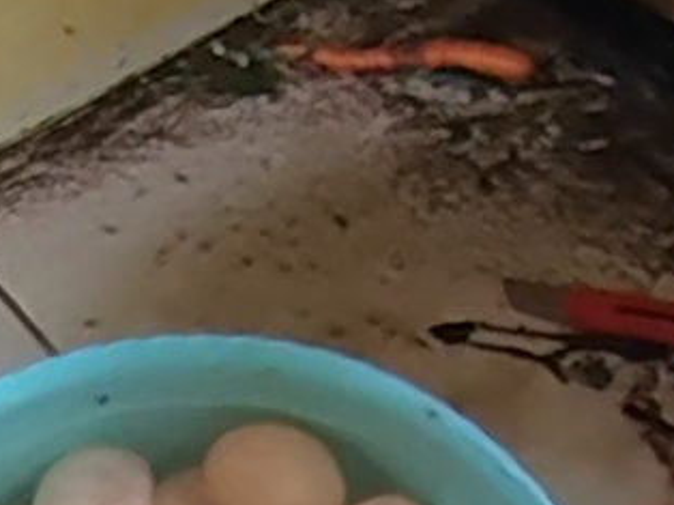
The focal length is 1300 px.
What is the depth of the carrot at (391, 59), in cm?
71.2
